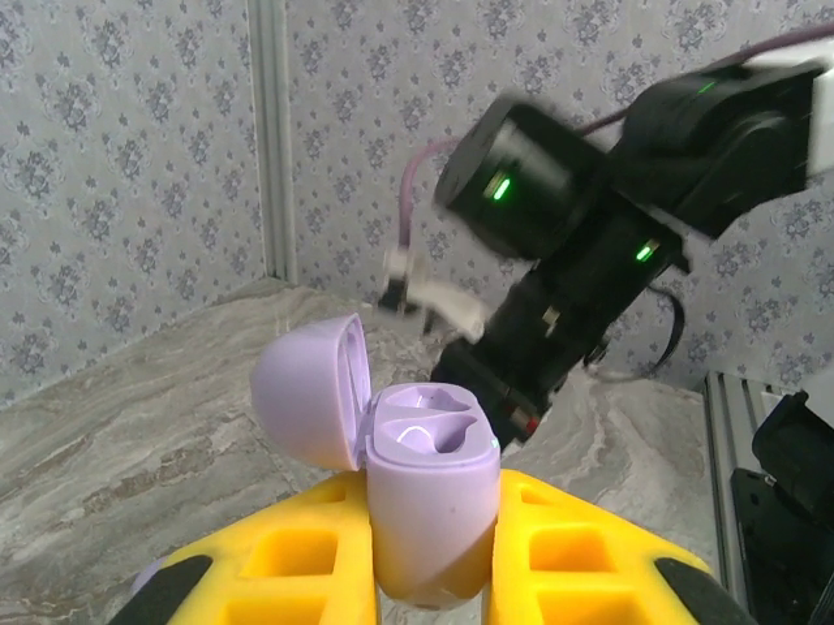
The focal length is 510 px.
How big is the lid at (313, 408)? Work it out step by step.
True size ≈ 2.2 cm
Edge pixels: (304, 326), (319, 464)
Apparent size = √((319 − 304)² + (464 − 326)²) = 139 px
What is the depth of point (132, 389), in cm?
59.2
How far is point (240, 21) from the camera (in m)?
0.753
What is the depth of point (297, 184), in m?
0.886
